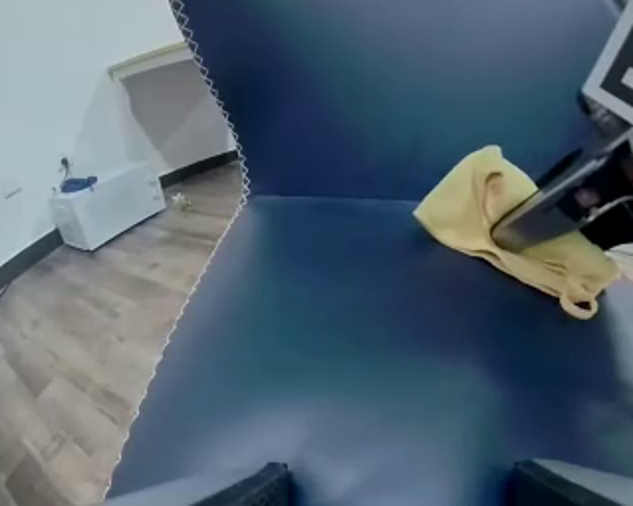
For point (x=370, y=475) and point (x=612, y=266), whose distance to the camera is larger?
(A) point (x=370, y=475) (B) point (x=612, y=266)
B

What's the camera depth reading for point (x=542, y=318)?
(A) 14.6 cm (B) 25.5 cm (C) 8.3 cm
A

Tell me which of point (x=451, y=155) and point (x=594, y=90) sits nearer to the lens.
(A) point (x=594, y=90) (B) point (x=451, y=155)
A

